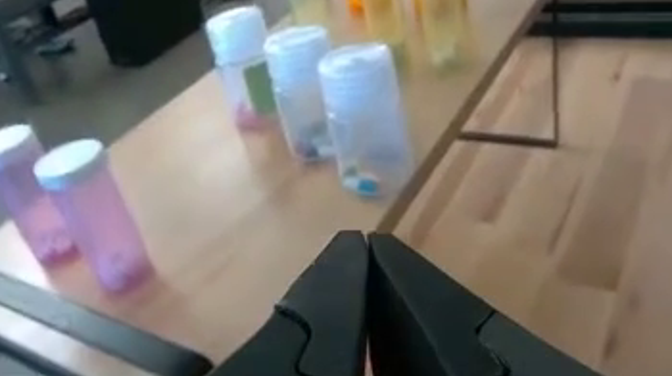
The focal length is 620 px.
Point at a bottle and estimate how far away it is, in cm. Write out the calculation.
Pixel: (361, 117)
Edge pixels: (354, 47), (378, 194)
Span in the image = sqrt((378 - 354)**2 + (194 - 47)**2) = 149 px
Real span ~ 6.7 cm
Distance = focal length * real span / span in the image = 620 * 6.7 / 149 = 27.9 cm
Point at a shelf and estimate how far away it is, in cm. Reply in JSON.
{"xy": [258, 219], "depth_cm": 28.0}
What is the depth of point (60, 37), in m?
3.716
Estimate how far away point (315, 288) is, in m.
0.080
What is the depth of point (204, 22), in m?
3.573
